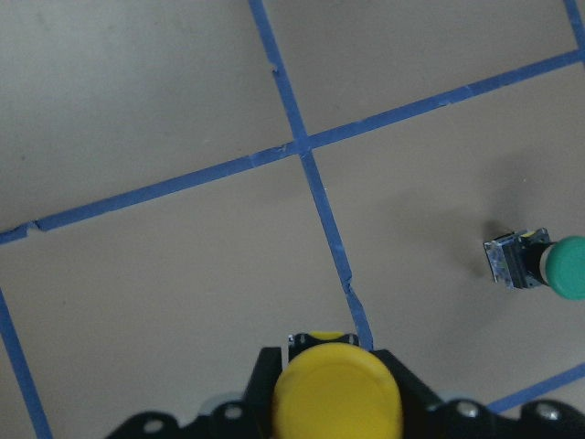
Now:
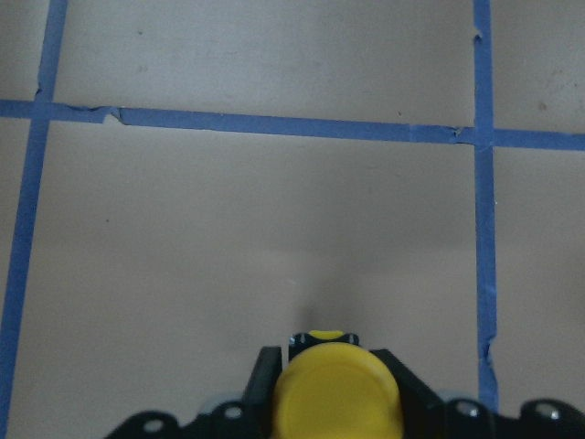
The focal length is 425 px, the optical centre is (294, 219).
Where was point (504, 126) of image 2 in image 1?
[314, 132]
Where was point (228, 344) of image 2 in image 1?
[183, 350]
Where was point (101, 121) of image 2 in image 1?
[25, 235]
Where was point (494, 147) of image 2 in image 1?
[312, 150]
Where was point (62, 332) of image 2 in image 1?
[69, 388]
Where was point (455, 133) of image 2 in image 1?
[282, 149]
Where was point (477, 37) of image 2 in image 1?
[274, 71]
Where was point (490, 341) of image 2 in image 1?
[349, 281]
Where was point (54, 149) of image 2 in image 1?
[1, 269]
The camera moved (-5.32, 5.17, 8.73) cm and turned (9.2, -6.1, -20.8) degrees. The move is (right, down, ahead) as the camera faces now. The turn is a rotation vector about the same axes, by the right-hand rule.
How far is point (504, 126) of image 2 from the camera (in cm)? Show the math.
Match in image 1: (314, 132)
Lens distortion: small
Corrected for the turn = (314, 132) rotated by (-9.2, 6.1, 20.8) degrees = (376, 220)
Shift in x = 376 - 504 = -128 px
Pixels from centre = 376 - 294 = 82 px
Depth = (focal length × move right - pixels from centre × move ahead) / shift = (425 × (-5.32) - 82 × 8.73) / (-128) = (-2261 - 715.86) / (-128) = -2976.86 / (-128) = 23.3 cm
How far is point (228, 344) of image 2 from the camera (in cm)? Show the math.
Match in image 1: (183, 350)
Lens distortion: small
Corrected for the turn = (183, 350) rotated by (-9.2, 6.1, 20.8) degrees = (172, 380)
Shift in x = 172 - 228 = -56 px
Pixels from centre = 172 - 294 = -122 px
Depth = (focal length × move right - pixels from centre × move ahead) / shift = (425 × (-5.32) - (-122) × 8.73) / (-56) = (-2261 - (-1065.06)) / (-56) = -1195.94 / (-56) = 21.4 cm
